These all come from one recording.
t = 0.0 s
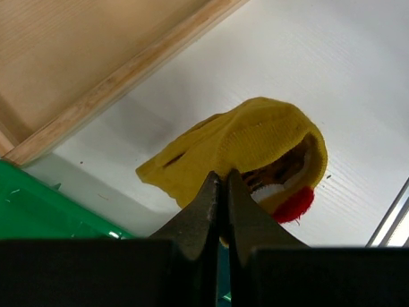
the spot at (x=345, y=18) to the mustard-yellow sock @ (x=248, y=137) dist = 36.4 cm
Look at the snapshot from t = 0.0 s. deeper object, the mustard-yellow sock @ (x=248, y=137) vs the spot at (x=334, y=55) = the spot at (x=334, y=55)
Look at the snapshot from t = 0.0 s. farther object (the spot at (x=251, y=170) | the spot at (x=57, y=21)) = the spot at (x=57, y=21)
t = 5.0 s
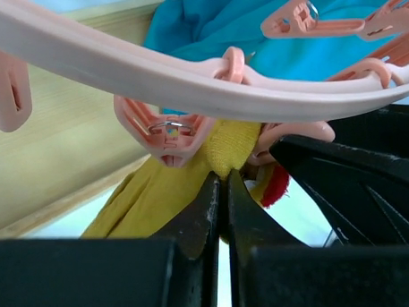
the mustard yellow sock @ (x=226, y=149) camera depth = 14.0 cm
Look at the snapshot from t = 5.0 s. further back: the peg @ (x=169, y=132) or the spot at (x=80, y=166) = the spot at (x=80, y=166)
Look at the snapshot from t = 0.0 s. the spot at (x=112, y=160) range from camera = 40.4 cm
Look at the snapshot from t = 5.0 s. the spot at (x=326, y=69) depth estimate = 38.9 cm
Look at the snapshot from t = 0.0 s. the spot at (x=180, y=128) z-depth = 41.0 cm
